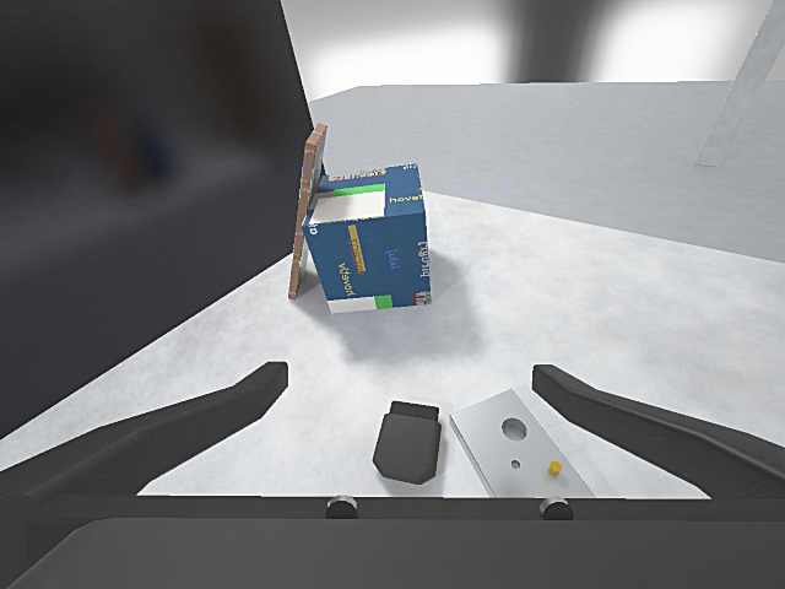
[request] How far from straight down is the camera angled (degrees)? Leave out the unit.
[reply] 49
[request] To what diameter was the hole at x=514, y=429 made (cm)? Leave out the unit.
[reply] 1.4
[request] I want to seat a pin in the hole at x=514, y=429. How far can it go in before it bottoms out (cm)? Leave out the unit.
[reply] 1.0
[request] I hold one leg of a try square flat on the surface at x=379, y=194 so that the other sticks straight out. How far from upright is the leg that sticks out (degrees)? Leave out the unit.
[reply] 0
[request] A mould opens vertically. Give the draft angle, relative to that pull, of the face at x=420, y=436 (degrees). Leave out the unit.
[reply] 90
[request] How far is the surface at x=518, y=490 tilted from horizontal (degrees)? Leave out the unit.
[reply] 0
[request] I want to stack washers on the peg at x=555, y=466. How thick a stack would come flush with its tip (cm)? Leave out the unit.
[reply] 0.7
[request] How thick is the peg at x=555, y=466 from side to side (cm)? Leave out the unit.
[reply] 0.6
